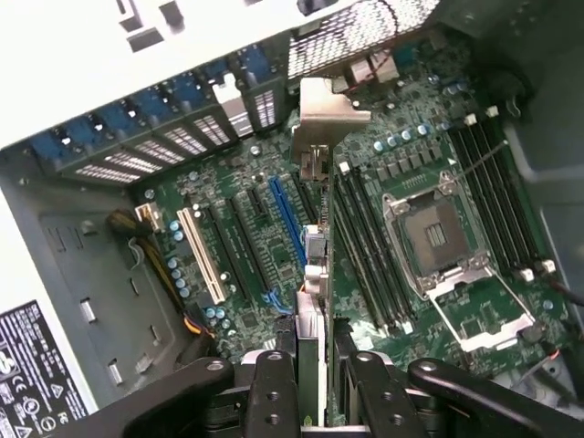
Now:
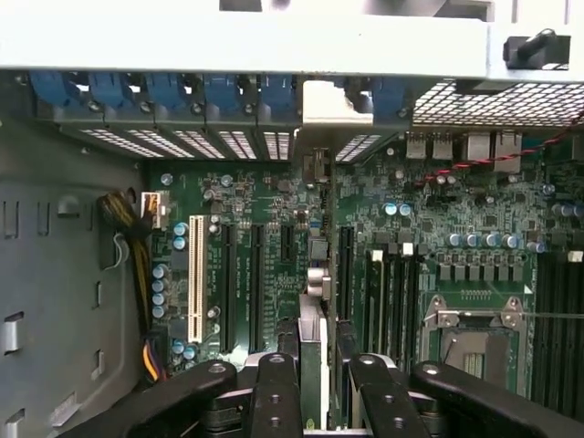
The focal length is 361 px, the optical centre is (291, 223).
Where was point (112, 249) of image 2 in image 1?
[130, 253]
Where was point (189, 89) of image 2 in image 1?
[132, 113]
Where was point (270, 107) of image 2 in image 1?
[188, 101]
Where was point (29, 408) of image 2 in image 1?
[119, 358]
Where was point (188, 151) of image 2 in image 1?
[155, 164]
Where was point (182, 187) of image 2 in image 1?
[163, 195]
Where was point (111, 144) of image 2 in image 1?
[99, 178]
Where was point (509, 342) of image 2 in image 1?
[454, 206]
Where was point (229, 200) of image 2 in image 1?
[201, 189]
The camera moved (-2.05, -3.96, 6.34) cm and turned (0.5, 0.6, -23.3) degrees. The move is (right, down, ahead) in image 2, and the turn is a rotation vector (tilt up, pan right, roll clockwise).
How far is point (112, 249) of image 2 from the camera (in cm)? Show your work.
Same point in image 1: (130, 253)
Lens distortion: small
Without the rotation = (130, 253) rotated by (-0.5, -0.6, 23.3) degrees = (126, 189)
Shift in y = 189 - 249 = -60 px
Pixels from centre = 189 - 223 = -34 px
Depth = (focal length × move down - pixels from centre × move ahead) / shift = (361 × (-3.96) - (-34) × 6.34) / (-60) = (-1429.56 - (-215.56)) / (-60) = -1214 / (-60) = 20.2 cm
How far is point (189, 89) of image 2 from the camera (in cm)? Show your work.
Same point in image 1: (132, 113)
Lens distortion: small
Without the rotation = (132, 113) rotated by (-0.5, -0.6, 23.3) degrees = (184, 61)
Shift in y = 61 - 89 = -28 px
Pixels from centre = 61 - 223 = -162 px
Depth = (focal length × move down - pixels from centre × move ahead) / shift = (361 × (-3.96) - (-162) × 6.34) / (-28) = (-1429.56 - (-1027.08)) / (-28) = -402.48 / (-28) = 14.4 cm
